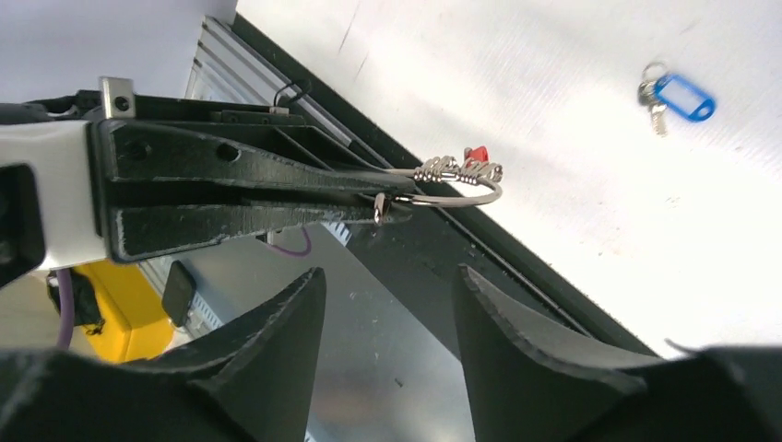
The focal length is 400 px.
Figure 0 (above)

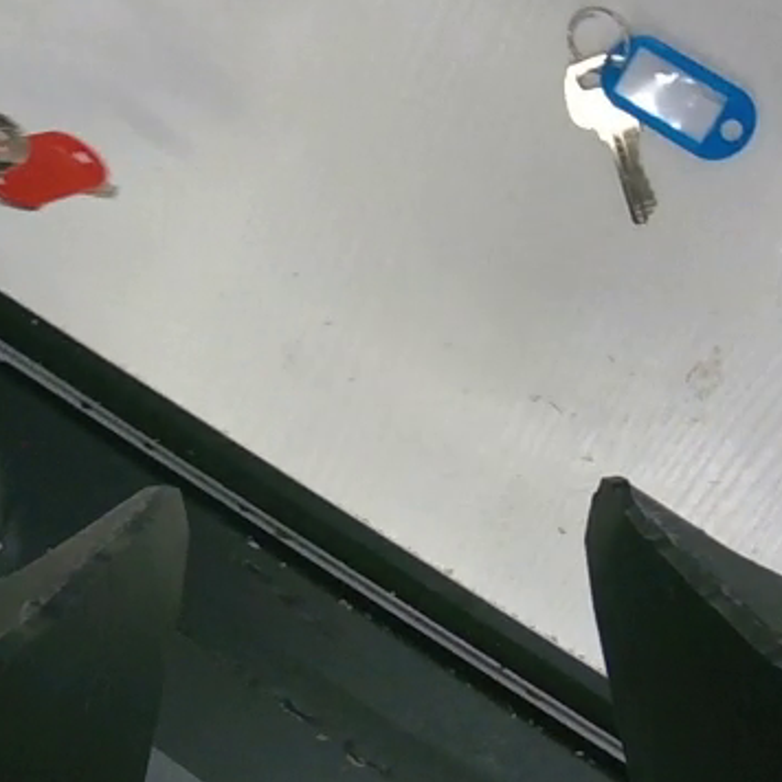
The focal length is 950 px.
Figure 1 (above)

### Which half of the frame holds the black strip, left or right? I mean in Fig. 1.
left

